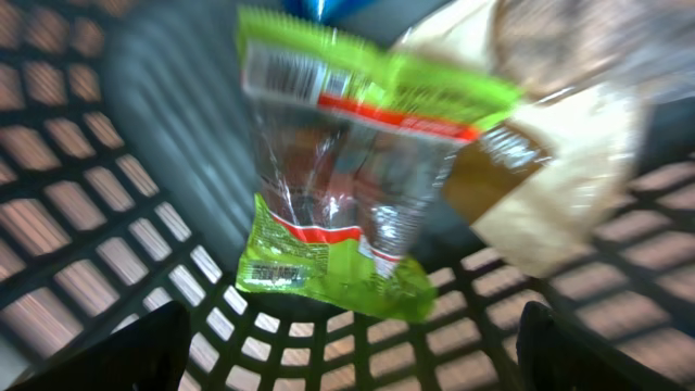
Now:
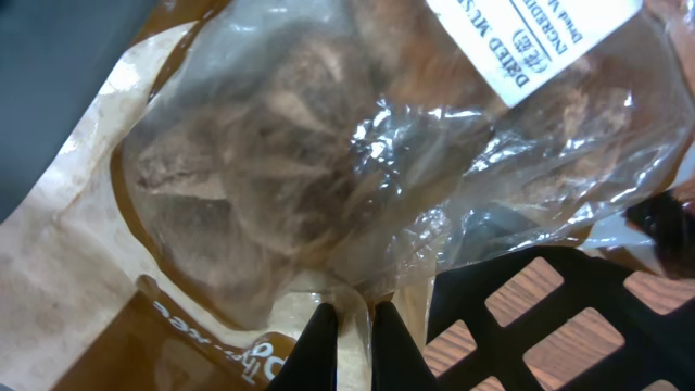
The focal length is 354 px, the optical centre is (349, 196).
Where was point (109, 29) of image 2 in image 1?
out of view
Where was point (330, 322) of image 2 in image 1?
on the gripper
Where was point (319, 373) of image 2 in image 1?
on the gripper
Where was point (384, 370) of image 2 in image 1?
on the gripper
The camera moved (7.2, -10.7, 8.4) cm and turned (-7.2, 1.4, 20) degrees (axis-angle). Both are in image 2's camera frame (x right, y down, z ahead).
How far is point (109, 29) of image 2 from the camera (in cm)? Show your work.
In image 1: out of view, so can't triangulate
Depth ~ 10.2 cm
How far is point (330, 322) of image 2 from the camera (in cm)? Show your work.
In image 1: it moves with the camera, so can't triangulate
Depth ~ 8.0 cm
